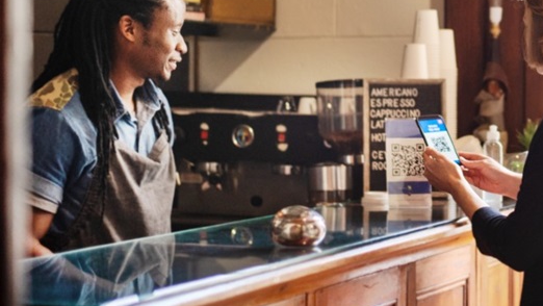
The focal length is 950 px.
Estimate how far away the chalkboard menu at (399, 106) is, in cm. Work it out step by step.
Edge pixels: (384, 79), (384, 193)
Physical span ≈ 37.2 cm
Span in the image = 193 − 79 = 114 px
Distance = focal length × physical span / span in the image = 950 × 37.2 / 114 = 310.0 cm
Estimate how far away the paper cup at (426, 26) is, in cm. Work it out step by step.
Edge pixels: (426, 9), (426, 43)
Physical span ≈ 13.6 cm
Span in the image = 43 − 9 = 34 px
Distance = focal length × physical span / span in the image = 950 × 13.6 / 34 = 380.0 cm
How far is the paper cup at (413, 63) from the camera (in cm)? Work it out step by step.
Edge pixels: (415, 42), (415, 79)
Physical span ≈ 13.4 cm
Span in the image = 79 − 42 = 37 px
Distance = focal length × physical span / span in the image = 950 × 13.4 / 37 = 344.1 cm
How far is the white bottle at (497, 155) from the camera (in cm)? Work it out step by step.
Edge pixels: (494, 124), (493, 208)
Physical span ≈ 25.9 cm
Span in the image = √((494 − 493)² + (208 − 124)²) = 84 px
Distance = focal length × physical span / span in the image = 950 × 25.9 / 84 = 292.9 cm
